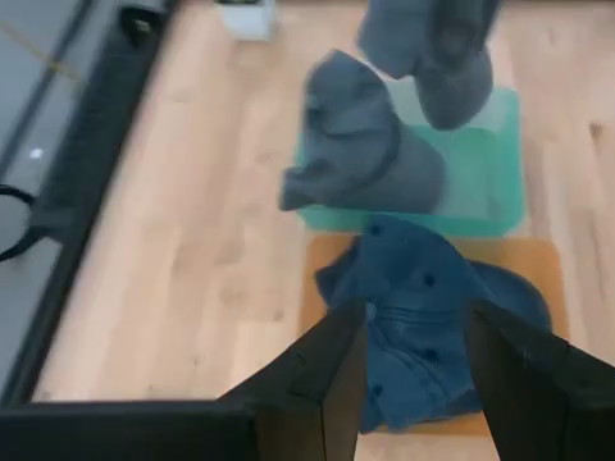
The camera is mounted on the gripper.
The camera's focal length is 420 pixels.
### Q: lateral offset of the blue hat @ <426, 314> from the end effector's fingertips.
Right 3.5 cm

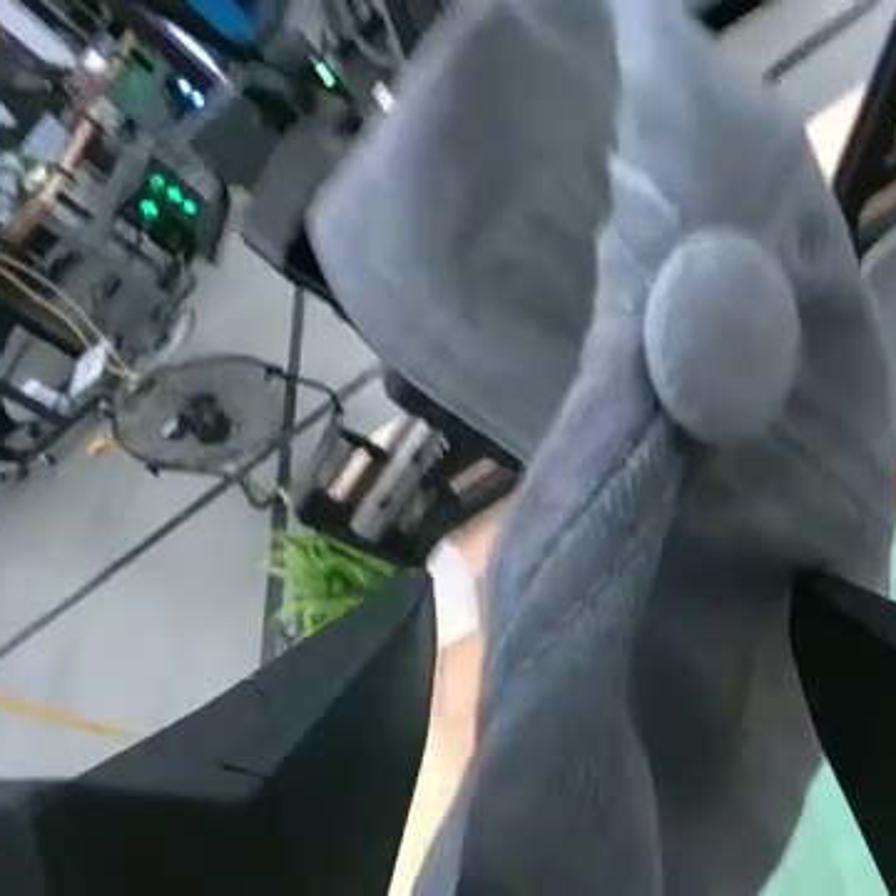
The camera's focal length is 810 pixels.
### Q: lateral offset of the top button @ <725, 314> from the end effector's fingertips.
Right 1.0 cm

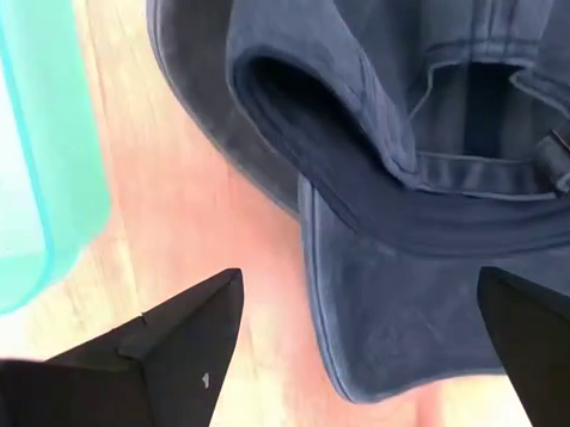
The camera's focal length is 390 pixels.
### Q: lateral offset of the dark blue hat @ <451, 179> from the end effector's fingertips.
Right 4.2 cm

